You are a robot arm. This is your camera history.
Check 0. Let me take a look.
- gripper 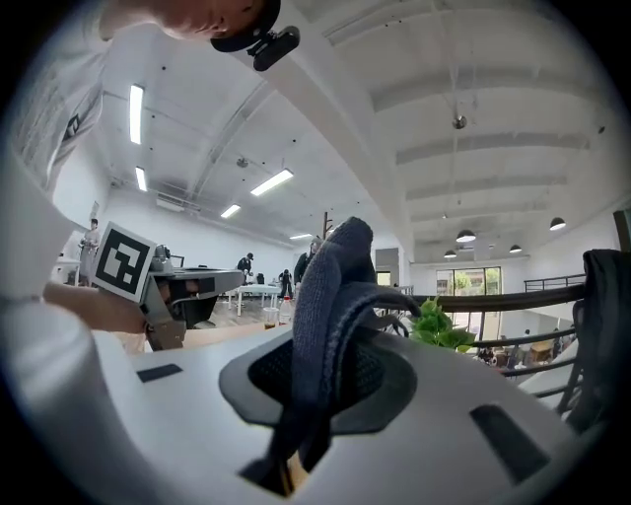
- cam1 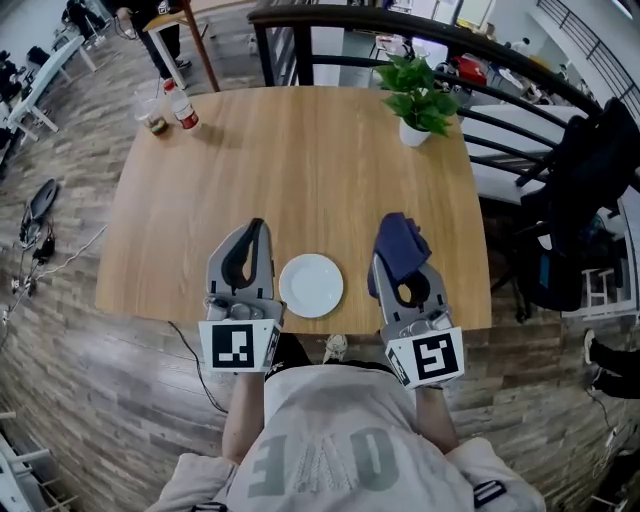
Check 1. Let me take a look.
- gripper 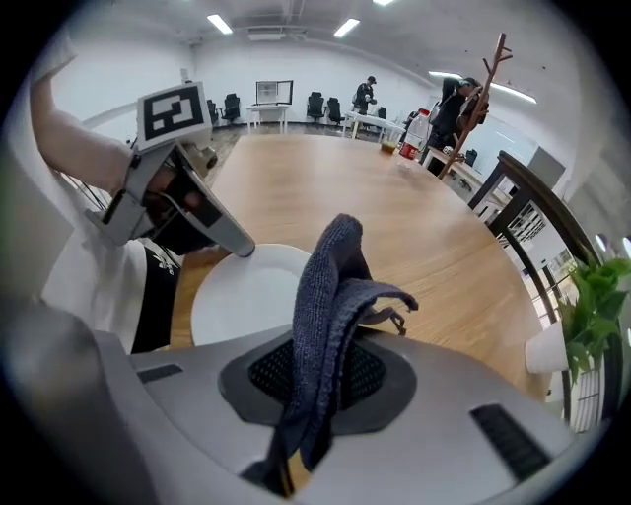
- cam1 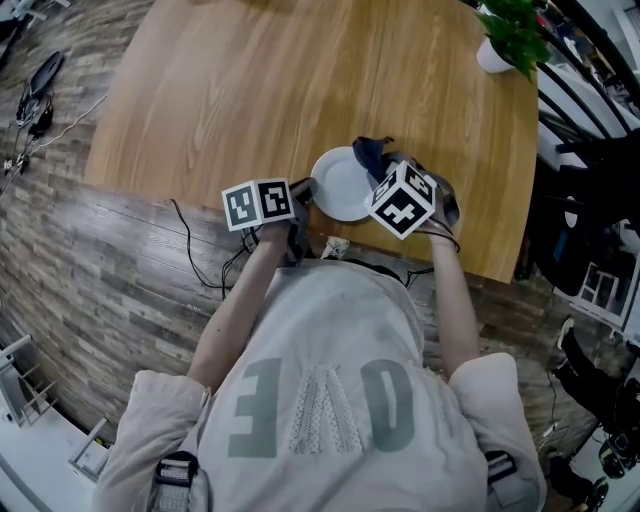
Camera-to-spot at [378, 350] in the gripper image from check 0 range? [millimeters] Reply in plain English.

The z-distance from the camera to the spot at [378, 350] in the gripper image from check 0 is 64 millimeters.

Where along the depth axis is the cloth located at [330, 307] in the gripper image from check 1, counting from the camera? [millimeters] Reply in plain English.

The cloth located at [330, 307] in the gripper image from check 1 lies at roughly 79 millimeters from the camera.

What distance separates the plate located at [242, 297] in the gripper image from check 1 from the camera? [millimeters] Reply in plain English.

Looking through the camera, the plate located at [242, 297] in the gripper image from check 1 is about 145 millimeters away.

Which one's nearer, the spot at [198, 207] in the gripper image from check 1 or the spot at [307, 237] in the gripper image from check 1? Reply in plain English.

From the camera's viewpoint, the closer of the spot at [198, 207] in the gripper image from check 1 and the spot at [307, 237] in the gripper image from check 1 is the spot at [198, 207] in the gripper image from check 1.

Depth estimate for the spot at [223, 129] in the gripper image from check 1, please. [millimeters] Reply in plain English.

The spot at [223, 129] in the gripper image from check 1 appears at a camera distance of 3629 millimeters.

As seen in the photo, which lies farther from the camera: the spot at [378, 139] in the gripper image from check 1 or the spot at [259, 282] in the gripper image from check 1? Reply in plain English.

Comparing how far the spot at [378, 139] in the gripper image from check 1 and the spot at [259, 282] in the gripper image from check 1 are from the camera, the farther is the spot at [378, 139] in the gripper image from check 1.

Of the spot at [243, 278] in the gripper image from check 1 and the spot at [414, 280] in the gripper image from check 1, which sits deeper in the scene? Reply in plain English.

Comparing the spot at [414, 280] in the gripper image from check 1 and the spot at [243, 278] in the gripper image from check 1, the more distant object is the spot at [414, 280] in the gripper image from check 1.

